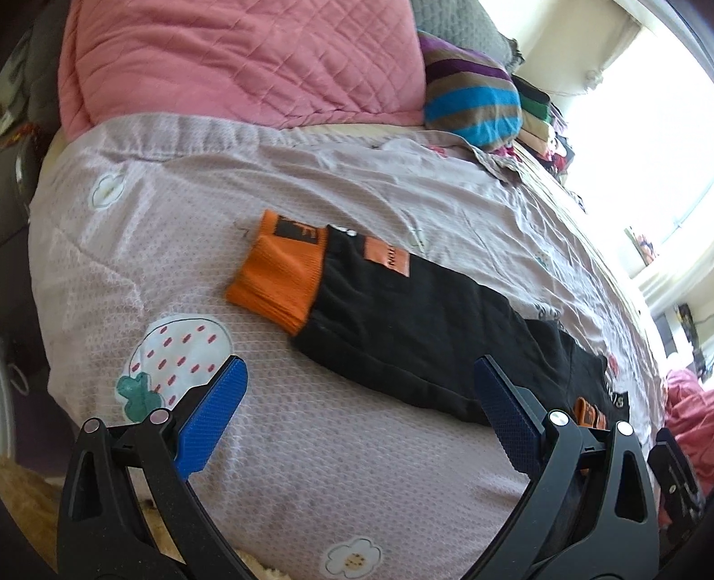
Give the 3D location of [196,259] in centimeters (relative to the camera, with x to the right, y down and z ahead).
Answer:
(-9.9, -1.8, 15.0)

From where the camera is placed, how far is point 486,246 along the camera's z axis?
0.329m

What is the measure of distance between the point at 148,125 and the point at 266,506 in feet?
0.911

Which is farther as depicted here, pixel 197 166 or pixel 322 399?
pixel 197 166

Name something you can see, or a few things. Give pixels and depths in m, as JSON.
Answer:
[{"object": "orange cuff", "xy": [282, 276], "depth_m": 0.159}]

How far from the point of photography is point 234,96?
21.9 cm

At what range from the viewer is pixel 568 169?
5.921 feet

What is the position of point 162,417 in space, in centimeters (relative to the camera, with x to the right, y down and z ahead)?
(-5.9, 3.9, 6.2)

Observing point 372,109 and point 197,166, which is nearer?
point 197,166

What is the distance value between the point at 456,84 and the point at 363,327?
2.055 ft

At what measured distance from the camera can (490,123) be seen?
550 millimetres

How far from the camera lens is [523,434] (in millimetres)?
65

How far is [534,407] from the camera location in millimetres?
70

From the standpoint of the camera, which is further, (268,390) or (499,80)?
(499,80)

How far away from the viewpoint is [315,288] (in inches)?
6.63

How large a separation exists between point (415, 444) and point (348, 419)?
0.046 m

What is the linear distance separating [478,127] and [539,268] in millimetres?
381

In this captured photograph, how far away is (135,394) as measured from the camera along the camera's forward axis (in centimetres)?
9.8
